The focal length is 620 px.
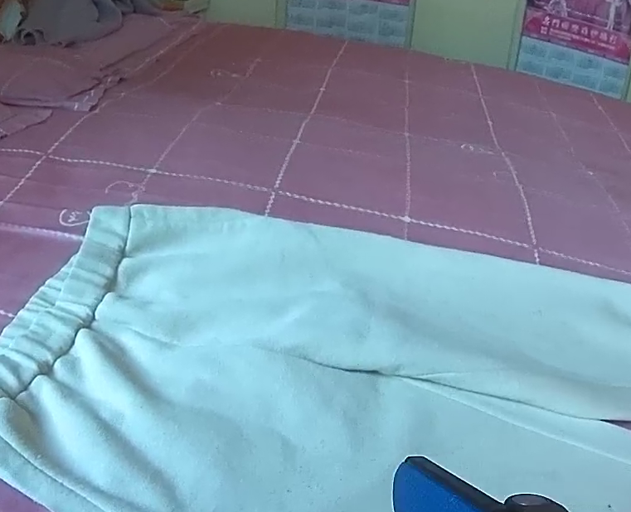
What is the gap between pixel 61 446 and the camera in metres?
0.363

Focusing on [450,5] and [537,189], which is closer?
[537,189]

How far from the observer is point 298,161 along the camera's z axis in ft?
2.543

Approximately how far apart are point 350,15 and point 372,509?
5.761 ft

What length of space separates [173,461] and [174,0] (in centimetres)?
159.1

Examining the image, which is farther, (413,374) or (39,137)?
(39,137)

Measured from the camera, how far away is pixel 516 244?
2.223ft

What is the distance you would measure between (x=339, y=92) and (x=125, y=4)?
59.2cm

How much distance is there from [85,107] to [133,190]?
256 millimetres

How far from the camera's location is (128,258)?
0.563 m

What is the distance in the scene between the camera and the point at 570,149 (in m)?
1.001

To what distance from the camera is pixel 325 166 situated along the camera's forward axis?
30.56 inches

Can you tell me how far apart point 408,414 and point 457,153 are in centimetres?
50.8

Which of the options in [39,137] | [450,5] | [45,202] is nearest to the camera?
[45,202]

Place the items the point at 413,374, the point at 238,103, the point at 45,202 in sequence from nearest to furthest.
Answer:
the point at 413,374 → the point at 45,202 → the point at 238,103

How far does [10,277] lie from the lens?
537mm

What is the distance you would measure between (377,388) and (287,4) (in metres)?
1.673

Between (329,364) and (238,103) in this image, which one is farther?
(238,103)

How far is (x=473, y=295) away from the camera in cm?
58.9

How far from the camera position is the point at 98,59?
1099 millimetres

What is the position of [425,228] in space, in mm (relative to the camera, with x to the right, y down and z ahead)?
(122, -31, 680)

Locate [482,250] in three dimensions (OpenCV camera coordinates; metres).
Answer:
(0.181, -0.008, 0.657)

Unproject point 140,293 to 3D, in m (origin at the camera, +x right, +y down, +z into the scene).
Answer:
(-0.152, 0.032, 0.528)
